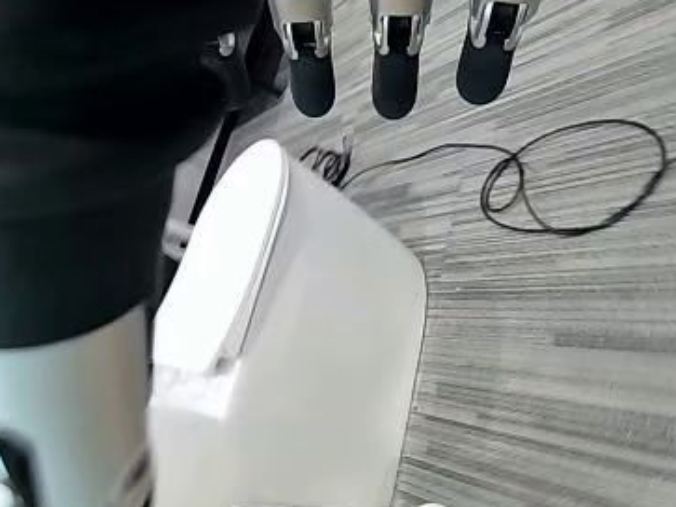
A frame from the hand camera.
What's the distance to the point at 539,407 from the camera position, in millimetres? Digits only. 816
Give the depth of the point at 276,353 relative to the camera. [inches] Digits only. 31.7
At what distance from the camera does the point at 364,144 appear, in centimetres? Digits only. 148.1
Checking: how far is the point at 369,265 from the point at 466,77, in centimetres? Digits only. 78.3
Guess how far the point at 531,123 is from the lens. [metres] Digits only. 1.011
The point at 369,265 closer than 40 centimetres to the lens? No.
